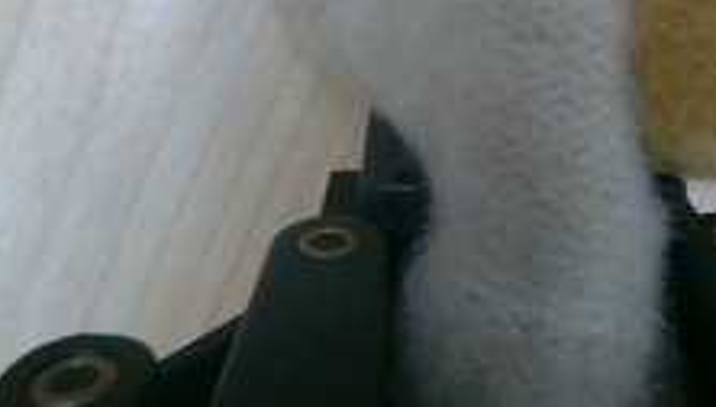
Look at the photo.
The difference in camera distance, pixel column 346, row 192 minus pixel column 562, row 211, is 0.024 metres.
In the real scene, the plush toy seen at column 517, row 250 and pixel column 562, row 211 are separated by 0.006 metres, point to point.
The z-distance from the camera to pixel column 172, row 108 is 0.118 metres.
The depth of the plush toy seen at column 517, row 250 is 0.071 metres.
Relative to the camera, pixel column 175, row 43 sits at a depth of 0.118 metres.
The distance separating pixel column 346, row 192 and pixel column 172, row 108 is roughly 0.041 metres.
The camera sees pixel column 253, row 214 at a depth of 0.117 metres.
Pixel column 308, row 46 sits 0.117 metres from the camera.
